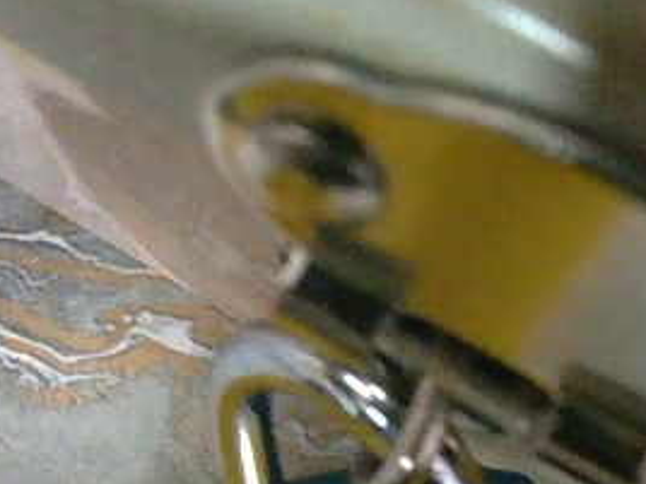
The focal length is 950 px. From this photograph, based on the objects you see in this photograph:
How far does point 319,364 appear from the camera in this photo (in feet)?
0.231

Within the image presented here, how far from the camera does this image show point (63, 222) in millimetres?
107

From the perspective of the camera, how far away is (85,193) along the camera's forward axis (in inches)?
4.05

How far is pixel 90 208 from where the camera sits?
4.12 inches

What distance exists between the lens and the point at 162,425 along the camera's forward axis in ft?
0.334

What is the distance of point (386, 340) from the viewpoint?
0.229 feet

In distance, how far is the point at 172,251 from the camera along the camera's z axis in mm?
104

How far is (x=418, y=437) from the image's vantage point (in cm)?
7.0
